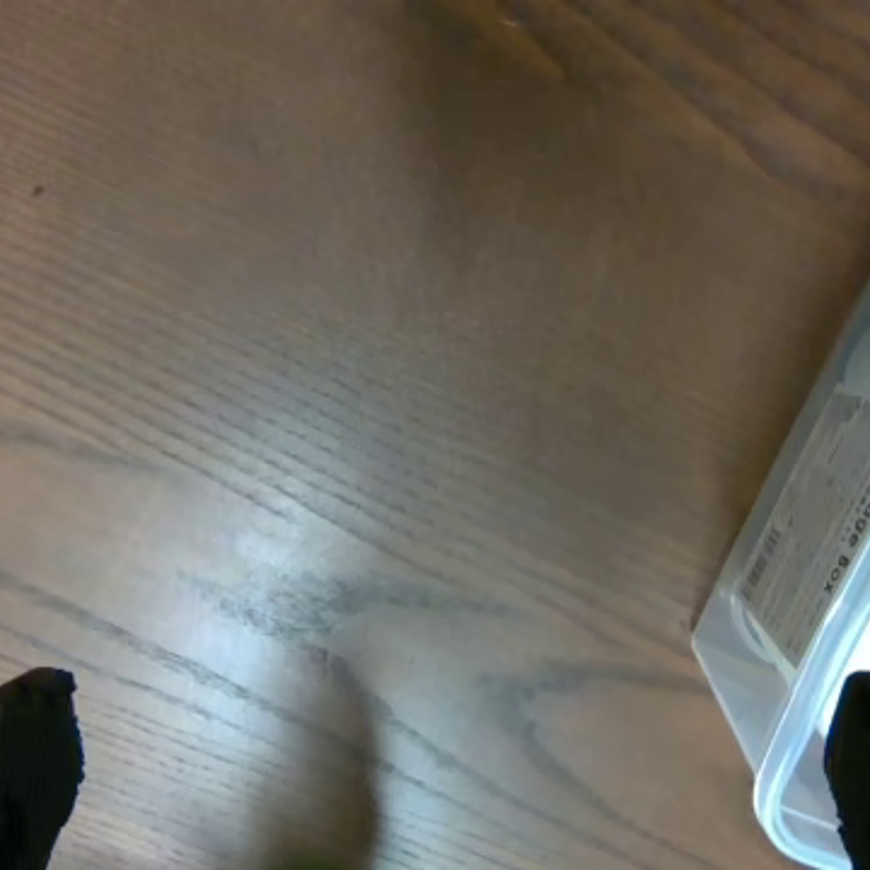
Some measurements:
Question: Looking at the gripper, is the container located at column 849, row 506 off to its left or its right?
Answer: right

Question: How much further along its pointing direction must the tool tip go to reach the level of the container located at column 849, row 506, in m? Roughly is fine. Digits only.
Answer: 0.12

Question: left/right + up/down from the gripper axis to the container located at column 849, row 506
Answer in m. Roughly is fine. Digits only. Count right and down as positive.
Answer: (0.12, 0.04)

